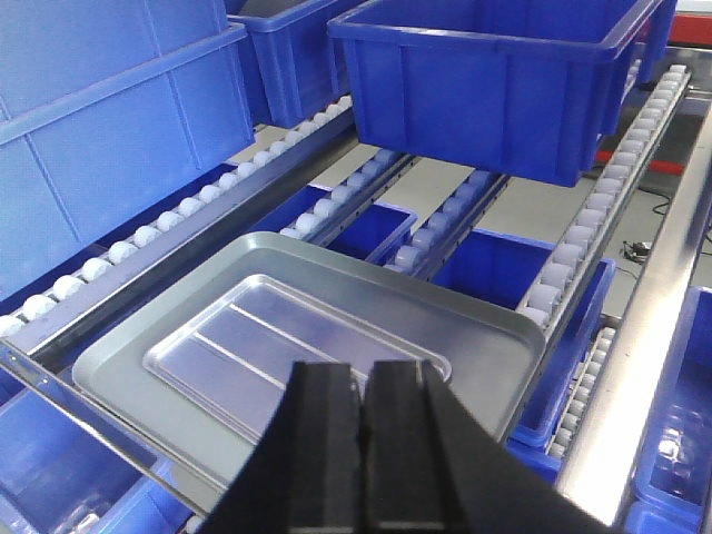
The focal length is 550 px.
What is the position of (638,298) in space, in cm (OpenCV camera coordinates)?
(25.0, 4.5, 49.1)

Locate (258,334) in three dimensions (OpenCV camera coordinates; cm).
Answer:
(-8.7, 7.8, 49.7)

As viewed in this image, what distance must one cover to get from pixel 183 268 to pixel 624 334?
432 mm

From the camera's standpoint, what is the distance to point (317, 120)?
81.3 centimetres

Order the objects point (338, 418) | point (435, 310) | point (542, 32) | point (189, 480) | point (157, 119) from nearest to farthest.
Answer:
point (338, 418)
point (189, 480)
point (435, 310)
point (157, 119)
point (542, 32)

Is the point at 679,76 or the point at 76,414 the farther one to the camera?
the point at 679,76

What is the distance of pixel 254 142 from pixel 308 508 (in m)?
0.752

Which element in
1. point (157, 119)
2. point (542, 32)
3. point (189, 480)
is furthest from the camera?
point (542, 32)

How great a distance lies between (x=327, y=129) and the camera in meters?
0.774

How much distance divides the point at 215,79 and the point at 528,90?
1.268 feet

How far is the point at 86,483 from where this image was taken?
0.909 m

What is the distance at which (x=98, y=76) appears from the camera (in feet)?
1.917

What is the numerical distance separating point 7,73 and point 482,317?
1.593 feet

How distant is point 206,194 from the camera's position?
676mm

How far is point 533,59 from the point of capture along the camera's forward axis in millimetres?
587

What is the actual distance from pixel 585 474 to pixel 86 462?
863mm

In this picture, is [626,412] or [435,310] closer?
[626,412]

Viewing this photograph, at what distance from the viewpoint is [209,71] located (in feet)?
2.286

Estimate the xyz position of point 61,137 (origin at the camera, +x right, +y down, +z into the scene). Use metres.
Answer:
(-0.301, -0.114, 0.570)

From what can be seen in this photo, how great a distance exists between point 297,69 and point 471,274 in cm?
78.0

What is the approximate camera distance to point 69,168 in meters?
0.588

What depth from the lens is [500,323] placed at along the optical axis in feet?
1.537

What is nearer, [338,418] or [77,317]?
[338,418]
